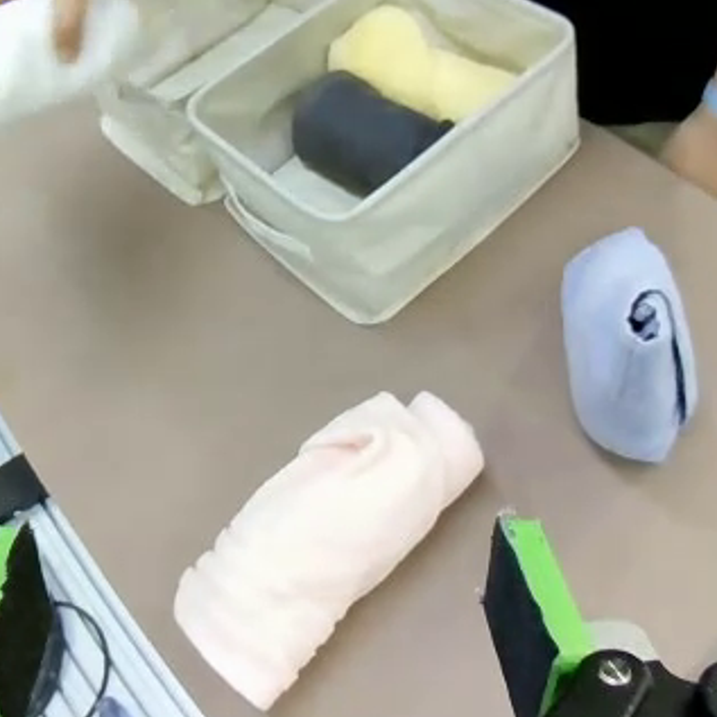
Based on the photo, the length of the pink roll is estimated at 23.7cm.
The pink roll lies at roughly 50.5cm from the camera.
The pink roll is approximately 10.1cm in width.
